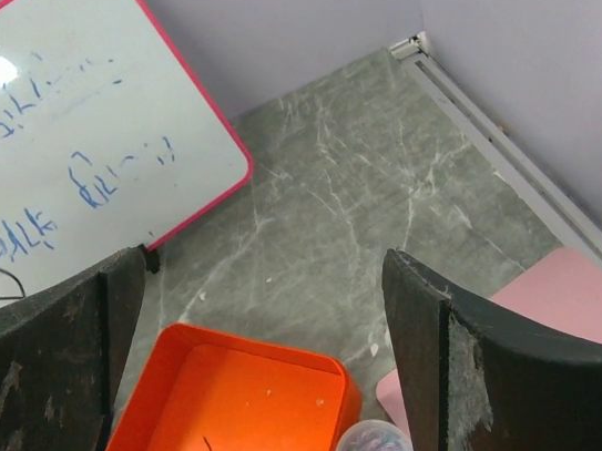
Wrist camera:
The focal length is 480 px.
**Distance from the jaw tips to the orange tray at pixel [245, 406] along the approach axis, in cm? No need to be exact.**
about 6 cm

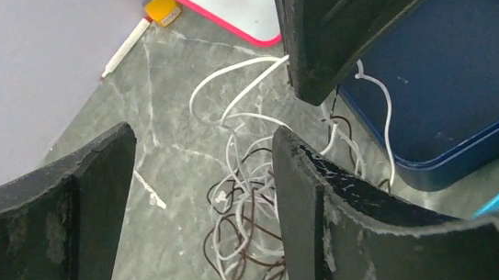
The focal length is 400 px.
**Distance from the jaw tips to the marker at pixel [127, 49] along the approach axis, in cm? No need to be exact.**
about 31 cm

